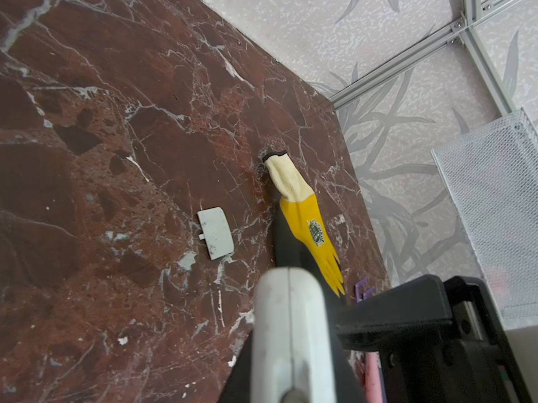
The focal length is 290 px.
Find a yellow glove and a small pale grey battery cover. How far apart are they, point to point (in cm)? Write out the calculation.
Yellow glove: pixel (298, 203), depth ≈ 40.5 cm
Small pale grey battery cover: pixel (218, 239), depth ≈ 30.5 cm
Difference in the image plane ≈ 9.0 cm
Depth difference = 40.5 − 30.5 = 10.0 cm
Distance = √(difference in the image plane² + depth difference²) = √(9.0² + 10.0²) = 13.5 cm
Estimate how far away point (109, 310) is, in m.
0.206
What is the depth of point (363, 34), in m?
0.683
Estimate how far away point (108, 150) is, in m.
0.247
